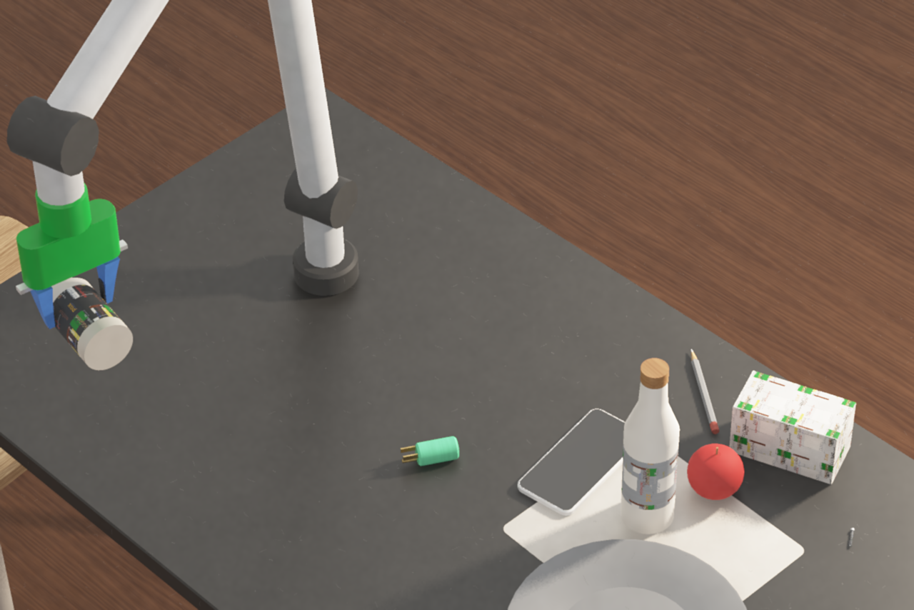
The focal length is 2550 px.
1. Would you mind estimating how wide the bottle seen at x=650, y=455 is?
0.06 m
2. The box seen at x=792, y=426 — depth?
2.87 m
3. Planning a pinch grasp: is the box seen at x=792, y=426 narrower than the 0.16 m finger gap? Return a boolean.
True
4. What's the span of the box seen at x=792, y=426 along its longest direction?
0.14 m
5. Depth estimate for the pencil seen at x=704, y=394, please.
2.99 m
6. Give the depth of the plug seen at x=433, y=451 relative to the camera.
2.91 m
